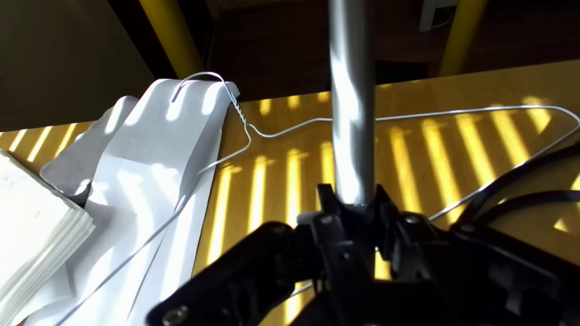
Query: how far apart point (397, 122) and point (433, 216)
Use m. Format: JSON
Result: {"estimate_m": 0.090}
Query: how far apart point (190, 133) and point (389, 202)
Use m. Format: JSON
Result: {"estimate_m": 0.199}
Query: how far apart point (202, 261) and point (40, 80)
Use m. Format: JSON
Result: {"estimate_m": 0.583}
Query: How far off is point (40, 80) from whoever took this picture? Use m. Format: JSON
Result: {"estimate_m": 0.604}
Query: For my depth test, please say which of point (190, 133) and point (202, 261) is the farther object. Format: JSON
Result: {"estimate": "point (190, 133)"}
Query: Need depth of point (397, 122) from the camera. Use m. Format: JSON
Result: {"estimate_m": 0.283}
Query: Report the depth value at point (389, 202). Use m. Format: JSON
Result: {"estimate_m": 0.143}
